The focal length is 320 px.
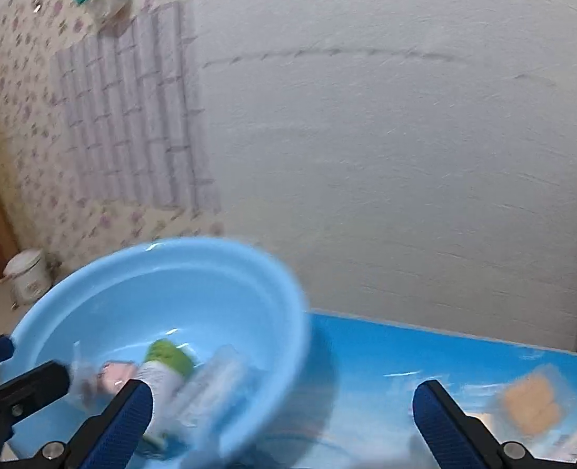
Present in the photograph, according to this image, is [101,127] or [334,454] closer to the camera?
[334,454]

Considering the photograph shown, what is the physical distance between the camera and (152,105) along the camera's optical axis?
779mm

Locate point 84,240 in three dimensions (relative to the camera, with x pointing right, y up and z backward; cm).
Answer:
(-88.3, 0.6, -120.1)

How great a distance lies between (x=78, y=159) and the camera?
3.206ft

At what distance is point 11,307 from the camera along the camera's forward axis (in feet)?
4.07

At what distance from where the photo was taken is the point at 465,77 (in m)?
0.51

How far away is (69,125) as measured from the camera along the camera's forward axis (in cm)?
91.2

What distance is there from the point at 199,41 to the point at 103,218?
2.479ft

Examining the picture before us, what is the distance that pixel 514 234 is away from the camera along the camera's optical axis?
0.61m

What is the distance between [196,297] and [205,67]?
1.998 feet

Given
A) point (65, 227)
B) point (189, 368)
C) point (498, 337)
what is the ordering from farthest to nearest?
point (65, 227) > point (498, 337) > point (189, 368)

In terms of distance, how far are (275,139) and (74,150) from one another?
0.79 meters

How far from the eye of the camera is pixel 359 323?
0.33 metres

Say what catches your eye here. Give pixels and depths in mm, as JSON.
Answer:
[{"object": "basin", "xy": [197, 263], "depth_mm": 311}, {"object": "table", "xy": [387, 375], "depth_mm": 266}]

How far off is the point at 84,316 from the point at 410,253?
683mm

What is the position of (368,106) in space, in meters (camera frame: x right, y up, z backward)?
(0.163, 0.270, -0.615)

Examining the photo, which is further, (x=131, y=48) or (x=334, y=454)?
(x=131, y=48)

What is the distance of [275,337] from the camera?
22.7 cm
